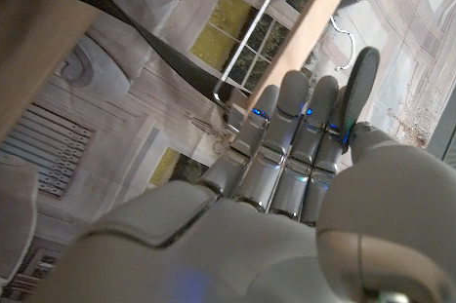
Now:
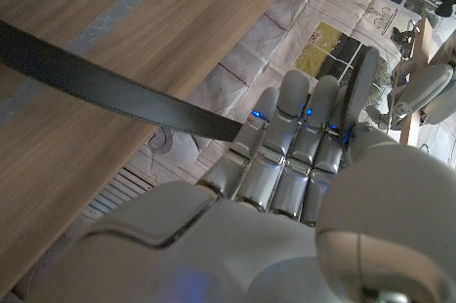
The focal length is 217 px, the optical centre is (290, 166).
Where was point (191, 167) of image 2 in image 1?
[123, 101]
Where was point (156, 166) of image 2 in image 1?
[78, 101]
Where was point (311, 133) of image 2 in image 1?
moved
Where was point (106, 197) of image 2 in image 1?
[21, 139]
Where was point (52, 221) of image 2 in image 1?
out of view
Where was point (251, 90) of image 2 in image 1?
[183, 5]
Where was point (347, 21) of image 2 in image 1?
out of view
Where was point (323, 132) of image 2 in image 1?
moved
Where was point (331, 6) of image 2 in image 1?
out of view
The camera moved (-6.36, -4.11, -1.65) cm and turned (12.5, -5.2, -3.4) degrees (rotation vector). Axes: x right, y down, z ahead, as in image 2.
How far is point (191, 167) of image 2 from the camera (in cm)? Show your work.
Match in image 1: (123, 101)
Lens distortion: small, but non-square pixels can throw off triangulation
Depth ~ 51.0 cm
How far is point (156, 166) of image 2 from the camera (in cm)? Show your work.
Match in image 1: (78, 101)
Lens distortion: small, but non-square pixels can throw off triangulation
Depth ~ 48.9 cm
